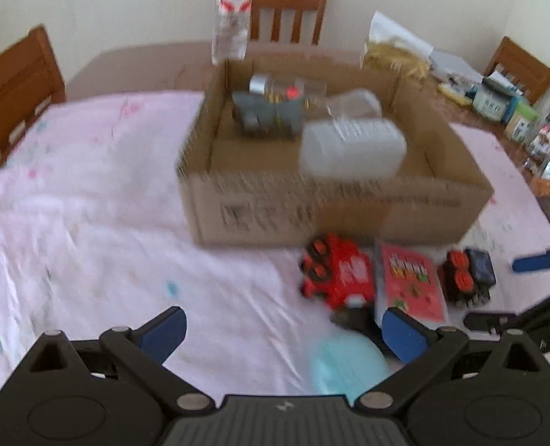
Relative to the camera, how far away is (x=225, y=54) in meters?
0.483

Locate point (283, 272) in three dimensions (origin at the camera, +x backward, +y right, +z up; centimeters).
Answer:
(-24.0, 0.6, -3.9)

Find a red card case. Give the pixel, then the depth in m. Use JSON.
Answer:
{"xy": [411, 284], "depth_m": 0.207}

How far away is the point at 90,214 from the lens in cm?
25.6

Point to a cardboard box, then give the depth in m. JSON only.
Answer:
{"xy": [329, 210], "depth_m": 0.221}

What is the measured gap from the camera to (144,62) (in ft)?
1.673

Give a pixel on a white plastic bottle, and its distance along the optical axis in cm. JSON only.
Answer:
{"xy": [353, 146], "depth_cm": 23.1}

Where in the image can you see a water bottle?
(232, 10)

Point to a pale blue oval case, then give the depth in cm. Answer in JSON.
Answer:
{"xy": [346, 367], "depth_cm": 17.4}

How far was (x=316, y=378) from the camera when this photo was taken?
0.577 feet

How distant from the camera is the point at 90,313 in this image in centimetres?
19.9

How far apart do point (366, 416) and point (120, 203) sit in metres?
0.278

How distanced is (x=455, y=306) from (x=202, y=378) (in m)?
0.209

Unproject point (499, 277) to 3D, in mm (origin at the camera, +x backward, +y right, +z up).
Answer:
(-250, 226, -52)

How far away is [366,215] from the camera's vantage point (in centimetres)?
22.6

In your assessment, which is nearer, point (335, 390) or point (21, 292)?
point (335, 390)

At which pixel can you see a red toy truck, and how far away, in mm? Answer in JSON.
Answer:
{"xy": [338, 275], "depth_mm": 210}

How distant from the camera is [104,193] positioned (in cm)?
27.4

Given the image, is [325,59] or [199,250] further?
[325,59]

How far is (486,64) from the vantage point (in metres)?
1.181

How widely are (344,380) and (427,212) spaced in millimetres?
143

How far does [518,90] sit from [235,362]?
1.489 m

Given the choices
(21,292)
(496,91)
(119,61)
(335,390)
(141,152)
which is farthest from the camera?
(119,61)
